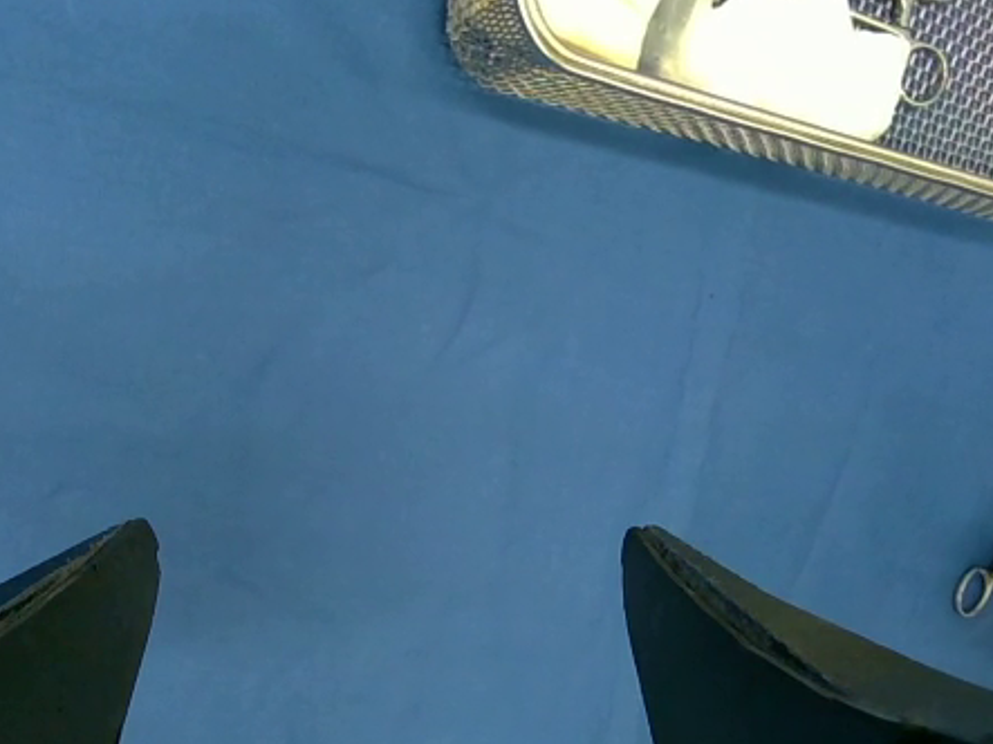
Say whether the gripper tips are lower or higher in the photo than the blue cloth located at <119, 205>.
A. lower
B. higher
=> A.
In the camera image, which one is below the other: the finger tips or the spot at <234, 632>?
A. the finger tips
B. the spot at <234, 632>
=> B.
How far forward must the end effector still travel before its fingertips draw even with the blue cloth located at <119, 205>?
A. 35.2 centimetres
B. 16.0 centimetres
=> B.
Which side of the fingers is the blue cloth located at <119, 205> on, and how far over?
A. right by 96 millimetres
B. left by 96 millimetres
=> B.
